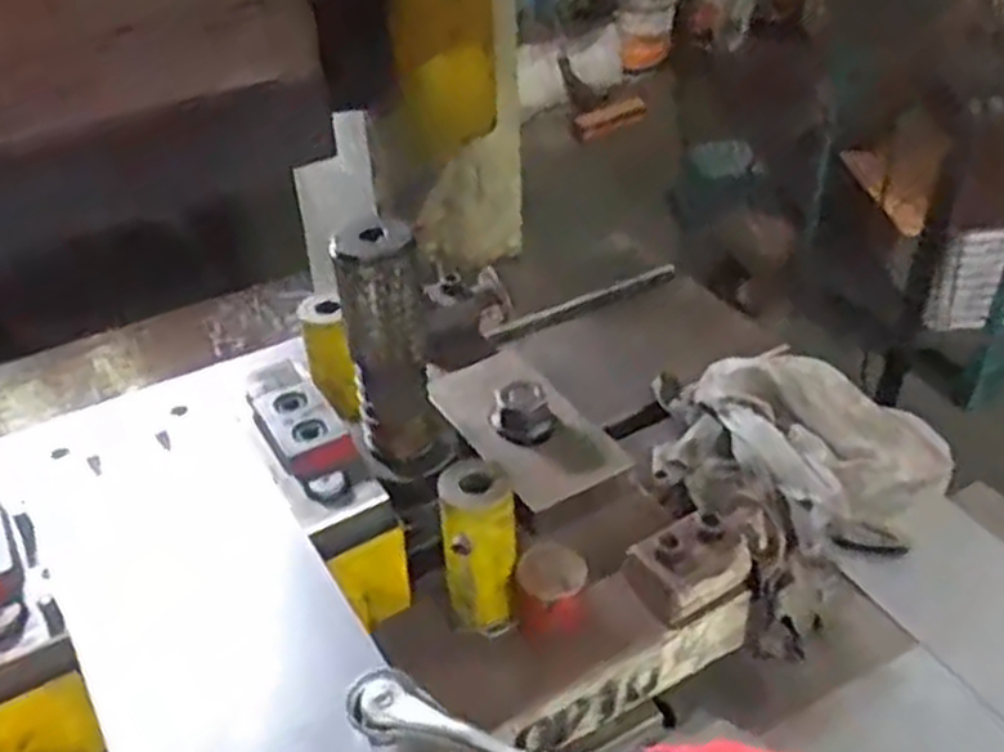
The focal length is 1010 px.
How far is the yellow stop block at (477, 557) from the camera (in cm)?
56.0
